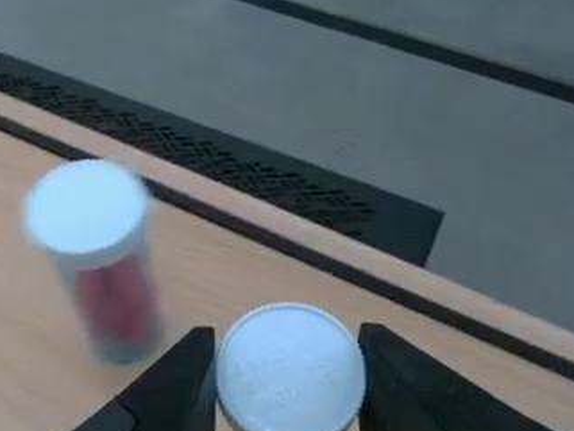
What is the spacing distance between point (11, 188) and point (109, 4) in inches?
66.00

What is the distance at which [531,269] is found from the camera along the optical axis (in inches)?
47.13

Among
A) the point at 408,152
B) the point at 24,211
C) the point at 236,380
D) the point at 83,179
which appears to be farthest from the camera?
the point at 408,152

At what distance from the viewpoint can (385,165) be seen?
135.4 centimetres

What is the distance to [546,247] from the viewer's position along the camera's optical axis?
4.047 ft

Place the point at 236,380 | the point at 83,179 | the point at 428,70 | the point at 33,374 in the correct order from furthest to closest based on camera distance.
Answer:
the point at 428,70
the point at 33,374
the point at 83,179
the point at 236,380

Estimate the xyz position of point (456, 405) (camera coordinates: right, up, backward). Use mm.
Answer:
(21, -24, -73)

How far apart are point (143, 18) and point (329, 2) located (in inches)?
21.52

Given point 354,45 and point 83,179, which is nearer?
point 83,179

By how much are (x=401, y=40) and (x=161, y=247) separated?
1582mm

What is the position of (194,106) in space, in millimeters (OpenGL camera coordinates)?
(-235, 270, -1439)

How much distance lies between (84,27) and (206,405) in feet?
5.663

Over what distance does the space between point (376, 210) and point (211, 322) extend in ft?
1.508

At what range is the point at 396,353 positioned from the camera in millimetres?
90

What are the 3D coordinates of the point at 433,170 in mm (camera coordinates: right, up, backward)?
(327, 99, -1356)

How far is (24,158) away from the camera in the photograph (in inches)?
8.40

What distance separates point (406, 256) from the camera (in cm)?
58.5

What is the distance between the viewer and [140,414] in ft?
0.220

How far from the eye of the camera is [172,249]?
0.630ft

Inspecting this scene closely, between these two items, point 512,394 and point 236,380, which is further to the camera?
point 512,394

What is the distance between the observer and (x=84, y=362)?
0.540 feet

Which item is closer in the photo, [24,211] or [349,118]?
[24,211]

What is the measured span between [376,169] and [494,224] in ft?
0.910
